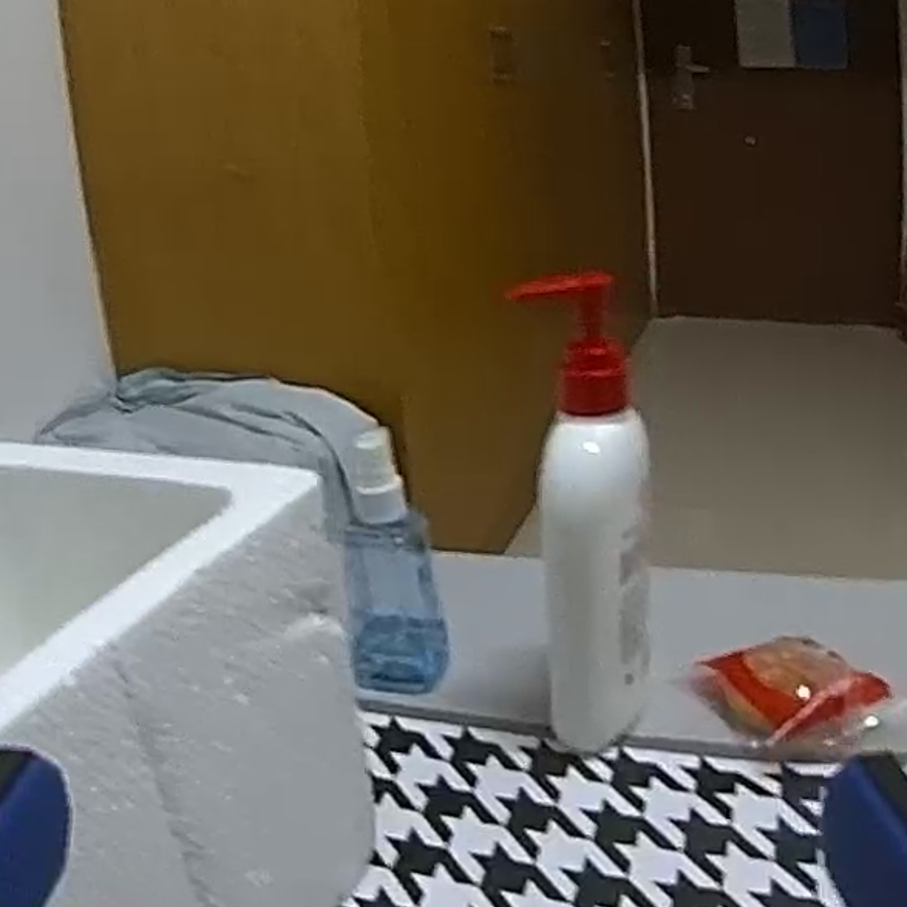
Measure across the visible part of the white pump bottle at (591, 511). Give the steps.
True size: about 4.4 cm
Edge pixels: (537, 516), (648, 506)
Size in pixels = sqrt((648 - 537)^2 + (516 - 506)^2) = 111 px
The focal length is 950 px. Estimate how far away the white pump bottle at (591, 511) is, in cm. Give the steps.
Distance from the camera = focal length * true size / size in pixels = 950 * 4.4 / 111 = 37.7 cm
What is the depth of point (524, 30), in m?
2.065
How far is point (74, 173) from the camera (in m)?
1.557
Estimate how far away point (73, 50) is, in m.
1.474
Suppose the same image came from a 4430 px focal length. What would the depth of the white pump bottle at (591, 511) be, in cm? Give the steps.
Distance from the camera = focal length * true size / size in pixels = 4430 * 4.4 / 111 = 175.6 cm
